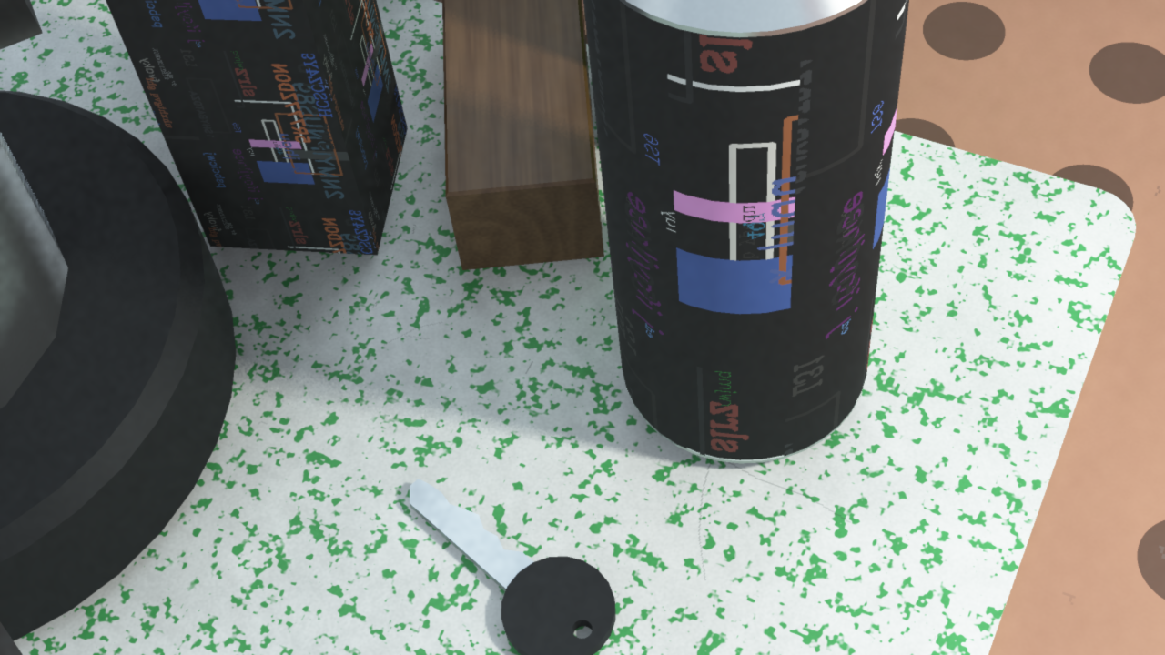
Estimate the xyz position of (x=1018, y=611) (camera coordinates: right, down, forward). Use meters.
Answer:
(0.087, 0.056, 0.334)

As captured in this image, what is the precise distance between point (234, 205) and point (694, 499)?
0.126 metres

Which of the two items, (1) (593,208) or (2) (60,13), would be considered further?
(2) (60,13)

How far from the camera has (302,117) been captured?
0.355 meters

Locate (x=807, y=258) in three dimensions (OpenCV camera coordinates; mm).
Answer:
(40, -12, 295)

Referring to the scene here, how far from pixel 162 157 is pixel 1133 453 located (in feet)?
0.784

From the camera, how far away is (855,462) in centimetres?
35.2

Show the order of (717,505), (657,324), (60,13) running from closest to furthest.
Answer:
(657,324), (717,505), (60,13)

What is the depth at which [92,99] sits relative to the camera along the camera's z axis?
430 millimetres

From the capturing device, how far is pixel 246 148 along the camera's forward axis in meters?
0.366

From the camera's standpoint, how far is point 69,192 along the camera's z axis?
366mm

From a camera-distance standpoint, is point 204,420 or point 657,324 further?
point 204,420

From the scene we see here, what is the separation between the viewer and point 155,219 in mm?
359

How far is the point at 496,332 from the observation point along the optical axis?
1.242 feet

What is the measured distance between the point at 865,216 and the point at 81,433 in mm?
157

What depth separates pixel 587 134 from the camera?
0.373m

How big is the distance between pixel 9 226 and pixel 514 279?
0.114 meters
